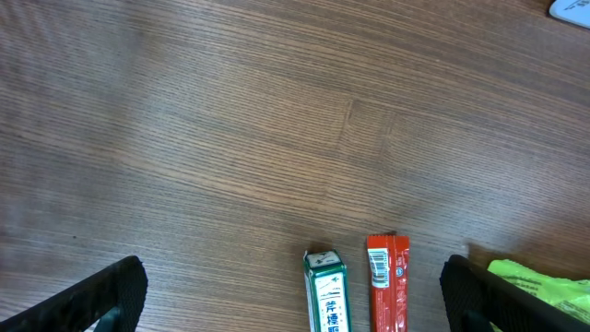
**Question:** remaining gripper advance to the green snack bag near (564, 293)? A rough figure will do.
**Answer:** 5 inches

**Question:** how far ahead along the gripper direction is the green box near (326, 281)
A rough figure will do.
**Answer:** 4 inches

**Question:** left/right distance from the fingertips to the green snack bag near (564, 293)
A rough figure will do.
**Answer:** 9 inches right

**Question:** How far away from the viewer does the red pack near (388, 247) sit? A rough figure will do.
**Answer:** 10 inches

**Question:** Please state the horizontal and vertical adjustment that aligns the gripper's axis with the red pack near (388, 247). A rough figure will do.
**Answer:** 3 inches right, 4 inches down

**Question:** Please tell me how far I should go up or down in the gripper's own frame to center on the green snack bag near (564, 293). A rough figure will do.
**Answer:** 6 inches down

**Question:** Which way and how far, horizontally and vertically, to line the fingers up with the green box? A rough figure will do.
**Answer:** 1 inch right / 4 inches down

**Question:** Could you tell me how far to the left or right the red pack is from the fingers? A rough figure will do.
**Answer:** 3 inches right

